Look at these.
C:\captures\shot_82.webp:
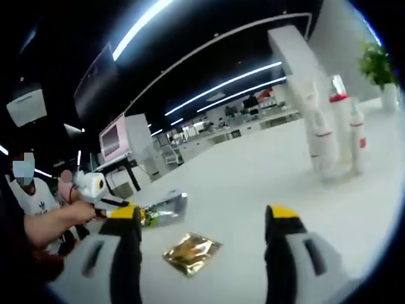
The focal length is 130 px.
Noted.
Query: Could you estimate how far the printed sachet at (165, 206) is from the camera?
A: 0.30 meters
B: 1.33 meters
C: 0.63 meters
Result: A
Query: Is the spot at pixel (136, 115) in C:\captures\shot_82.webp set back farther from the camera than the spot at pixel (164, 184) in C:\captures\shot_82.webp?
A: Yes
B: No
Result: A
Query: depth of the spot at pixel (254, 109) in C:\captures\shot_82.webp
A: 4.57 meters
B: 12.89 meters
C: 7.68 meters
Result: A
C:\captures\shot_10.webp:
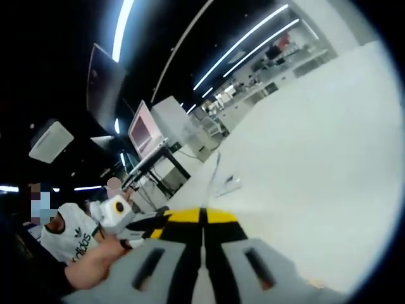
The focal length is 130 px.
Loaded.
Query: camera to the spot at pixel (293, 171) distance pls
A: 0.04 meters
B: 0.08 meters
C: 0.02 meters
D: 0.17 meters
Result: D
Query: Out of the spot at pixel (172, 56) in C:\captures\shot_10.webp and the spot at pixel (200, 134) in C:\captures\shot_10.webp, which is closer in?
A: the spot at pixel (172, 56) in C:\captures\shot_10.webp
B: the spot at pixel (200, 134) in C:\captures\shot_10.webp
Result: A
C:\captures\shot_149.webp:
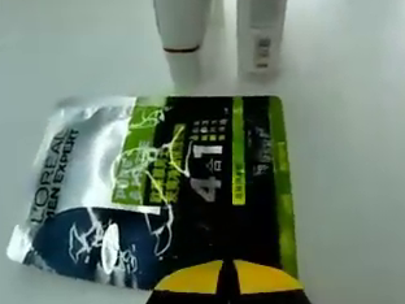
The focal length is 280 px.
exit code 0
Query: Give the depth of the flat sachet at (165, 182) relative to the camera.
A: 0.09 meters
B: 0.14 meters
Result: B
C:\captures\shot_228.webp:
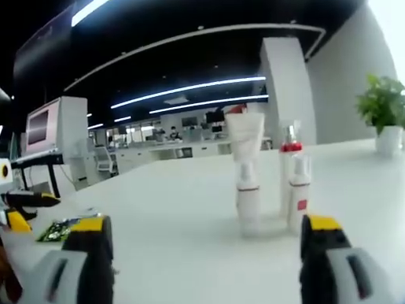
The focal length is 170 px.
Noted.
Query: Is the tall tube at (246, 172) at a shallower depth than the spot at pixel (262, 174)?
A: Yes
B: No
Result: A
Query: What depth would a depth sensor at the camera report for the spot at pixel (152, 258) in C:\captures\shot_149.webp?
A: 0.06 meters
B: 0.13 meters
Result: B
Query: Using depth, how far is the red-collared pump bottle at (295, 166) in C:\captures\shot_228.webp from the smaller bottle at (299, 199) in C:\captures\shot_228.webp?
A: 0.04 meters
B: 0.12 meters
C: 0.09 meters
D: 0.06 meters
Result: A
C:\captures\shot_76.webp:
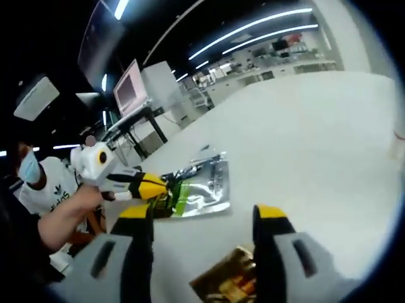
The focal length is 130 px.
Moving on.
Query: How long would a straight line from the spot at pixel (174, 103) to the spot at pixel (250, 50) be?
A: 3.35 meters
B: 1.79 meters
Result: A
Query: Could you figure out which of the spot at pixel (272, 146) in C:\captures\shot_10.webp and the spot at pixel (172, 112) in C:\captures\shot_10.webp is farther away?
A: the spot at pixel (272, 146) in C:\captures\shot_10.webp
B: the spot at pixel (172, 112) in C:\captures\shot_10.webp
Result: B
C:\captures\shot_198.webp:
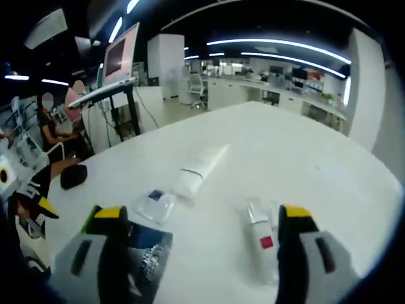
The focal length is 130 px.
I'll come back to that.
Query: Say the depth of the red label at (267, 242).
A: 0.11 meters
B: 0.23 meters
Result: A
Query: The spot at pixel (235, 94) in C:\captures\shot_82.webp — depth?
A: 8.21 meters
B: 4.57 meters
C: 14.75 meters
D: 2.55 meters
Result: B
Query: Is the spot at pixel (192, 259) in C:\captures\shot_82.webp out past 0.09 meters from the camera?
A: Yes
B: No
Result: A
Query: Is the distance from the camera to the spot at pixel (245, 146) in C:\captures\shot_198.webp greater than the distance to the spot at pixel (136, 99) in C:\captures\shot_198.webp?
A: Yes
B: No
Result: B
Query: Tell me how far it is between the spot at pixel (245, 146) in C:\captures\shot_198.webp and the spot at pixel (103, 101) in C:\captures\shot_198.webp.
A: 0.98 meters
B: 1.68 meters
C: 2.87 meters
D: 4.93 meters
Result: B
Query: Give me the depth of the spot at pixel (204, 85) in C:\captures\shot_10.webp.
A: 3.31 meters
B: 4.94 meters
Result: B
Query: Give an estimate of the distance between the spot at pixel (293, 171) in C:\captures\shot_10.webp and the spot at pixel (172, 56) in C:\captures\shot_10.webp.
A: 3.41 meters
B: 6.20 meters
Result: A
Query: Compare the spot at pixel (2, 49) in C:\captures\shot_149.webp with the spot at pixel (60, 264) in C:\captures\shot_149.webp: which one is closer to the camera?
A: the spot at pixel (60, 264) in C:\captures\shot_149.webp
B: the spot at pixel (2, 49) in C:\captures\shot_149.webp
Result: A
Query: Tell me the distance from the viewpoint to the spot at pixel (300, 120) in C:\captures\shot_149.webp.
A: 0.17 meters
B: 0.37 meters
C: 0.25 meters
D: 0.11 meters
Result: A
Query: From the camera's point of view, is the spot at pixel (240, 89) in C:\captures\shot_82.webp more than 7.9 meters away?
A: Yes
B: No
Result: B
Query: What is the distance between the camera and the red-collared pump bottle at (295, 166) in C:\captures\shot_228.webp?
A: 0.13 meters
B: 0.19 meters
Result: B
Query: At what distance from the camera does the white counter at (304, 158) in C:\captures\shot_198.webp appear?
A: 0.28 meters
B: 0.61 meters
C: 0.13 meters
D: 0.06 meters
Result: A
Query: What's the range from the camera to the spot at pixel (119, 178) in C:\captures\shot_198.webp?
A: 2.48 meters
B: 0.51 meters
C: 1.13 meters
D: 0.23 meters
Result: D
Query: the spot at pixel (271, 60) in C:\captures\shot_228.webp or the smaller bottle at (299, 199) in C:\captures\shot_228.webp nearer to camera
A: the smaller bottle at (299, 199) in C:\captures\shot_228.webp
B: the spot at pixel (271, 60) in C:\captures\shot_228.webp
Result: A
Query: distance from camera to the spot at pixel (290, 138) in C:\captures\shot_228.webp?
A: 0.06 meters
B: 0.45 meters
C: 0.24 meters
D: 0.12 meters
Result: C
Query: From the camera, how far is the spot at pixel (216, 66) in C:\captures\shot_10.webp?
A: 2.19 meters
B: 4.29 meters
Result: B
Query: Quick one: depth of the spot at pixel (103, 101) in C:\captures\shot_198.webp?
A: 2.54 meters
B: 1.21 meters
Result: B
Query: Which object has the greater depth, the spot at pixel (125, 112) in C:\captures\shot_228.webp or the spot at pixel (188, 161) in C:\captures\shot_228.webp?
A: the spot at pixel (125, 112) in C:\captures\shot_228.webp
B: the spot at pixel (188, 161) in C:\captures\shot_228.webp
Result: A
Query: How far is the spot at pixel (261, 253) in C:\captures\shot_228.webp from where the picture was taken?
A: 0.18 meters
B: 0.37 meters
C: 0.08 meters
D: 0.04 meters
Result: A
